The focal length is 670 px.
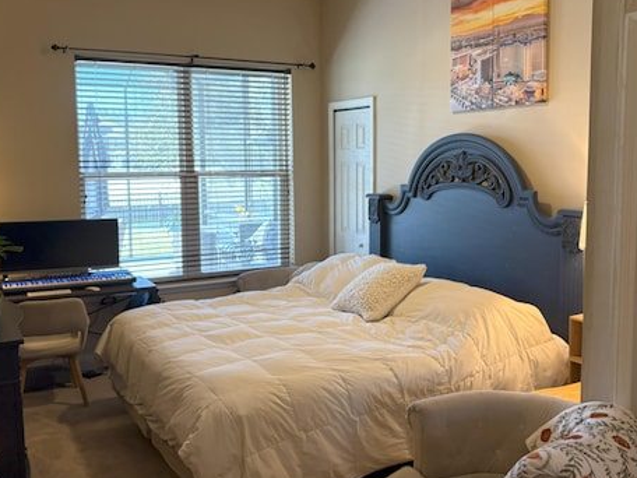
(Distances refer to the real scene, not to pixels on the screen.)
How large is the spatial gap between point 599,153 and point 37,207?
13.5 ft

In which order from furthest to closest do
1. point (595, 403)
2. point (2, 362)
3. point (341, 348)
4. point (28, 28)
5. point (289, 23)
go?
point (289, 23) → point (28, 28) → point (341, 348) → point (2, 362) → point (595, 403)

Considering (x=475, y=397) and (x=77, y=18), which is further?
(x=77, y=18)

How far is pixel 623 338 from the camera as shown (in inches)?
88.1

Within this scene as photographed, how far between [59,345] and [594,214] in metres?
3.39

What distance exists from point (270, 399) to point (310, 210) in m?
3.48

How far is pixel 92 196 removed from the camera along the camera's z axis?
17.2ft

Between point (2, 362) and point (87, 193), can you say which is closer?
point (2, 362)

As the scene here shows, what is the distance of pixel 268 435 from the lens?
2728 millimetres

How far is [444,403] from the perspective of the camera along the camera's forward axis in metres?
2.53

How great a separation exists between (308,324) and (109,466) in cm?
130

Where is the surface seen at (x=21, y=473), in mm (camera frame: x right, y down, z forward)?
(-1273, 1003, 2870)

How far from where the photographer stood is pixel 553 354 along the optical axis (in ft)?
11.6

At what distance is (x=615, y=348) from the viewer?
2.26 metres

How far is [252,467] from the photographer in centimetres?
267

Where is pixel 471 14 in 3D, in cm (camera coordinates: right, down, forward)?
(99, -146, 430)

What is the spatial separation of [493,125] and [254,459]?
103 inches

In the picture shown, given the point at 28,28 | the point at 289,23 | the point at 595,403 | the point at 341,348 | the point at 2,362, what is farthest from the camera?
the point at 289,23

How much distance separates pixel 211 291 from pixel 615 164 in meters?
4.03

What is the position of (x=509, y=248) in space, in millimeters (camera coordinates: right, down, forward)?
(1155, 54, 4042)

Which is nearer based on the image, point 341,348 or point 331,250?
point 341,348

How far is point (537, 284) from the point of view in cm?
387

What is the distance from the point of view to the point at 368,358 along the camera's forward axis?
3192mm
